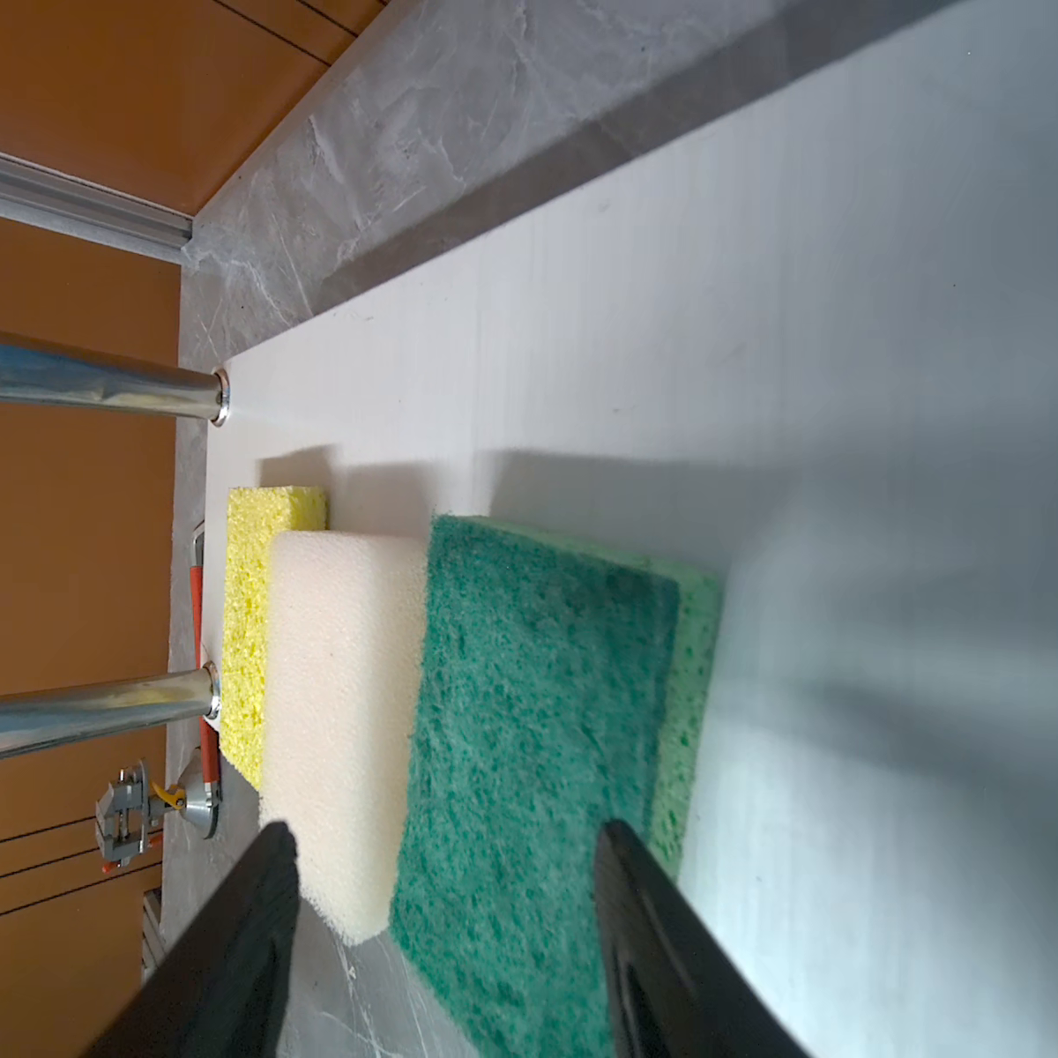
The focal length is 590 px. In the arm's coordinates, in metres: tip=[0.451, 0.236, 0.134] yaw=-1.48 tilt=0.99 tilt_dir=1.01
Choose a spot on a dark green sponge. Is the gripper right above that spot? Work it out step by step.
Dark green sponge: pixel (532, 733)
Going straight down, the gripper lands at: (582, 803)
Error right in the image ≈ -0.013 m
Error up in the image ≈ 0.009 m
Image right, in the arm's axes = (cos(yaw), sin(yaw)) = (cos(-1.48), sin(-1.48)) = (0.091, -0.996)
Image up, in the arm's axes = (-sin(yaw), cos(yaw)) = (0.996, 0.091)
Move = error right · image right + error up · image up = -0.013 · (0.091, -0.996) + 0.009 · (0.996, 0.091) = (0.008, 0.014) m
Goal = tip + move = (0.451, 0.236) + (0.008, 0.014) = (0.459, 0.250) m
Length of the move = √(0.008² + 0.014²) = 0.016 m
Lined up (within 0.02 m)? 0.016 < 0.02, so yes
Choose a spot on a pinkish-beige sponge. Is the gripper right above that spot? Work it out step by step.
Pinkish-beige sponge: pixel (342, 685)
Going straight down, the gripper lands at: (582, 803)
Error right in the image ≈ -0.092 m
Error up in the image ≈ 0.007 m
Image right, in the arm's axes = (cos(yaw), sin(yaw)) = (cos(-1.48), sin(-1.48)) = (0.091, -0.996)
Image up, in the arm's axes = (-sin(yaw), cos(yaw)) = (0.996, 0.091)
Move = error right · image right + error up · image up = -0.092 · (0.091, -0.996) + 0.007 · (0.996, 0.091) = (-0.001, 0.092) m
Goal = tip + move = (0.451, 0.236) + (-0.001, 0.092) = (0.450, 0.328) m
Length of the move = √((-0.001)² + 0.092²) = 0.092 m
Lined up (within 0.02 m)? 0.092 ≥ 0.02, so no
